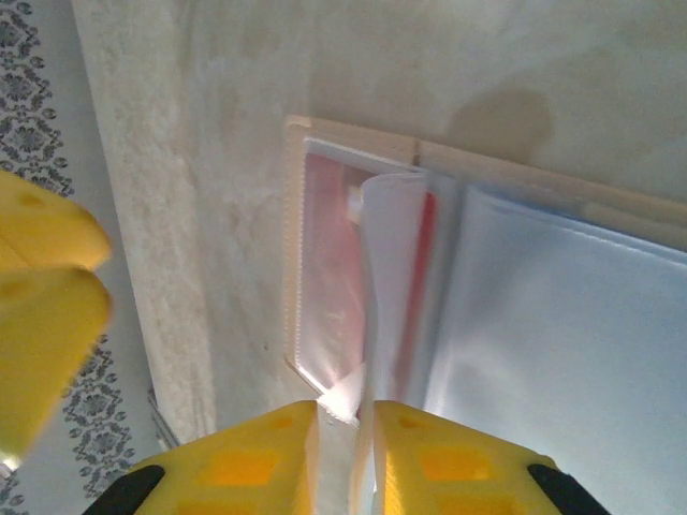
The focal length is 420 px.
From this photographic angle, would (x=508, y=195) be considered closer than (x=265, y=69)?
Yes

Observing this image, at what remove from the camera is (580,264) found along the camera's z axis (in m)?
0.082

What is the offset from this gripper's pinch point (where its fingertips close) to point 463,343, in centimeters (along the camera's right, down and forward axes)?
(3.1, -1.4, 1.7)

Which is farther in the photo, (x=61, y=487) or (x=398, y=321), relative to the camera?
(x=61, y=487)

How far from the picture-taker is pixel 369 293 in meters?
0.124

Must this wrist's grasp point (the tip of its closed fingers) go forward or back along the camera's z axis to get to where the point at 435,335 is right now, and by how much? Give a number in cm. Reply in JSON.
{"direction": "forward", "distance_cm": 2.4}

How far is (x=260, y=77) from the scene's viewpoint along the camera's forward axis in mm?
167

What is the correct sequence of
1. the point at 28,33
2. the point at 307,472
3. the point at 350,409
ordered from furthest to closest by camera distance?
1. the point at 28,33
2. the point at 350,409
3. the point at 307,472

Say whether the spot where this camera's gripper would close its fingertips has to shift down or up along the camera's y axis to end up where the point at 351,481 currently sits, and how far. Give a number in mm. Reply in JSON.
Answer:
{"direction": "down", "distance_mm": 52}

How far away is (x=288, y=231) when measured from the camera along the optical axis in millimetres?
174

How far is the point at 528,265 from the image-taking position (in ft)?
0.299

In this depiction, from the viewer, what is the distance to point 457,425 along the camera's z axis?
0.077 metres

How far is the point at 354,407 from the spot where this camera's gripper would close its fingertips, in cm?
5.8

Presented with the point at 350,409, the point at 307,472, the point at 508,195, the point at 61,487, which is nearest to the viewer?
the point at 307,472

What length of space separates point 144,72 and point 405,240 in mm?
272

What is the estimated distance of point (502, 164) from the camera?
3.60 inches

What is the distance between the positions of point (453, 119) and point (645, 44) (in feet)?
0.129

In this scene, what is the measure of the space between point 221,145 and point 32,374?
0.150 metres

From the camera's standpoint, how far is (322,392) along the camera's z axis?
0.174 meters

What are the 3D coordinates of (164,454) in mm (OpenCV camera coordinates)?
(-29, 31, 68)

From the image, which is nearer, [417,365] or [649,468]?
[649,468]

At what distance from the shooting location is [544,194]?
0.085 m

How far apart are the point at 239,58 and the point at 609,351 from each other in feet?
0.561

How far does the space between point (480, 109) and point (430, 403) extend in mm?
82

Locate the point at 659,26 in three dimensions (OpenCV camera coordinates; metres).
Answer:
(0.049, -0.037, 0.065)

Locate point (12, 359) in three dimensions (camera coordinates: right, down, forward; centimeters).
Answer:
(-6.4, 1.9, 8.1)

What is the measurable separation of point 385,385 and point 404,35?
99 mm
